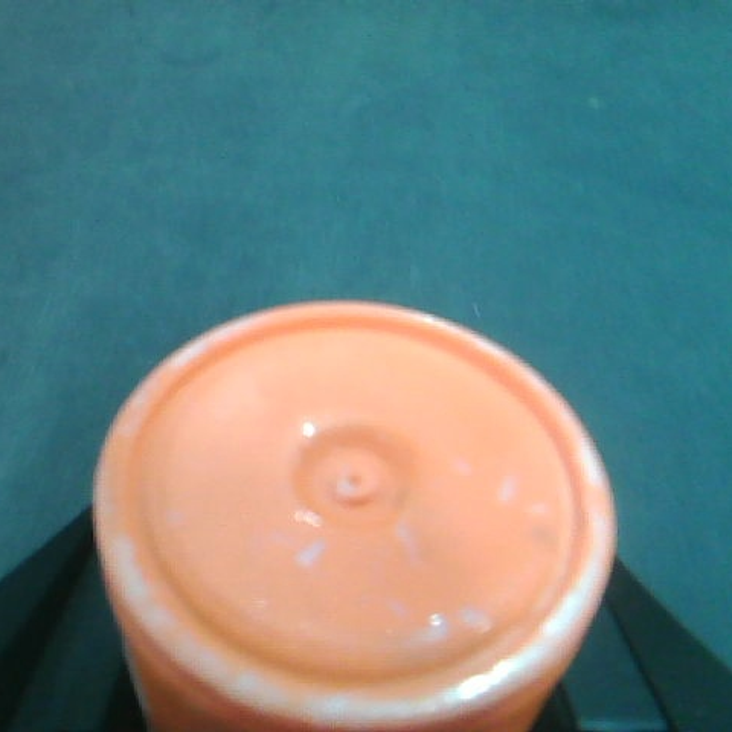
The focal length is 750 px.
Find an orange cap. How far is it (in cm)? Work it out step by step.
Position in the image: (356, 519)
Opposite edges: (95, 515), (612, 518)
Apparent span = √((612 - 95)² + (518 - 515)²) = 517 px
Actual span ≈ 5.1 cm
Distance = focal length × actual span / apparent span = 750 × 5.1 / 517 = 7.4 cm
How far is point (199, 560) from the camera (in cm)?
7.2
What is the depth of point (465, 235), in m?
0.431
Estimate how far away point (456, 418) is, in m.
0.083
